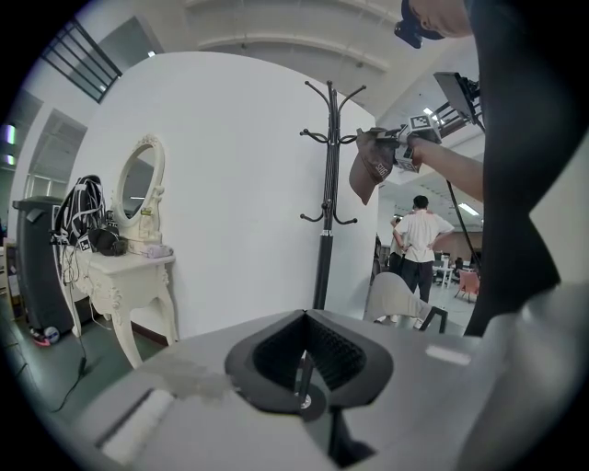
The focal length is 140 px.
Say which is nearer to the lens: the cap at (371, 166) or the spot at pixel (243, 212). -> the cap at (371, 166)
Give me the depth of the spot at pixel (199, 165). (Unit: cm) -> about 71.0 cm
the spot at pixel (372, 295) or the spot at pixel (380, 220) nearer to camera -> the spot at pixel (372, 295)
